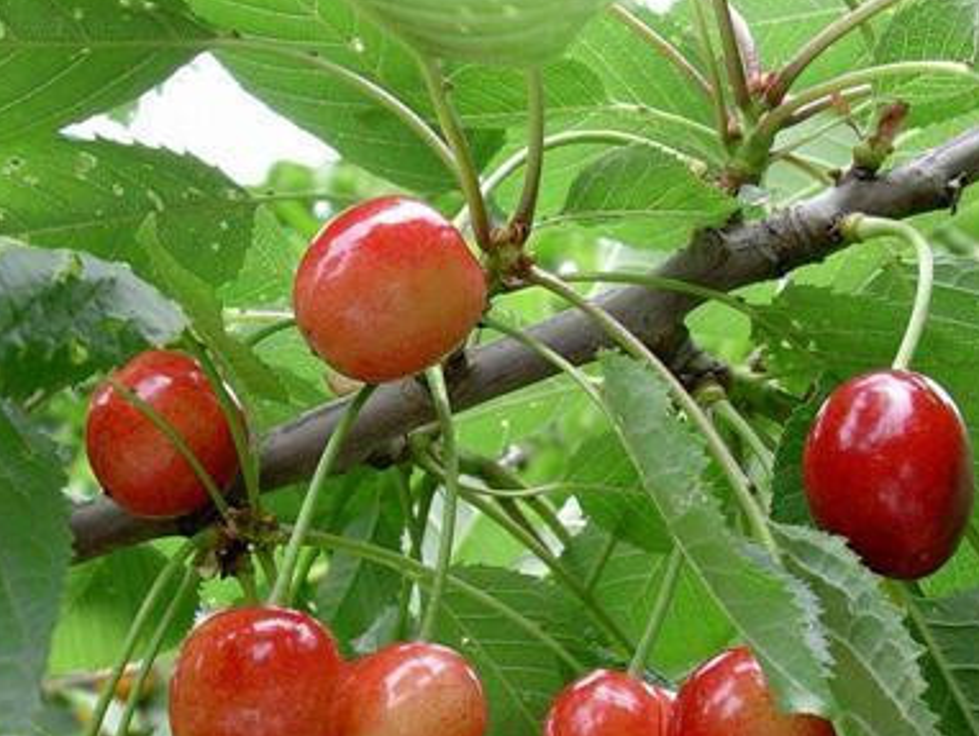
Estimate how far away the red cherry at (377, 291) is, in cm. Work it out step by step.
Edges: (291, 291), (487, 291)
Physical size ≈ 2.3 cm
Size in the image = 487 - 291 = 196 px
Focal length ≈ 2190 px
Depth = focal length * physical size / size in the image = 2190 * 2.3 / 196 = 25.7 cm
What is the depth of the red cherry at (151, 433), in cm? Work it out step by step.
Edges: (160, 349), (160, 519)
Physical size ≈ 2.1 cm
Size in the image = 519 - 349 = 170 px
Depth = focal length * physical size / size in the image = 2190 * 2.1 / 170 = 27.1 cm
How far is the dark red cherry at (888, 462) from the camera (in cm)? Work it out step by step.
Edges: (891, 369), (891, 579)
Physical size ≈ 2.5 cm
Size in the image = 579 - 369 = 210 px
Depth = focal length * physical size / size in the image = 2190 * 2.5 / 210 = 26.1 cm
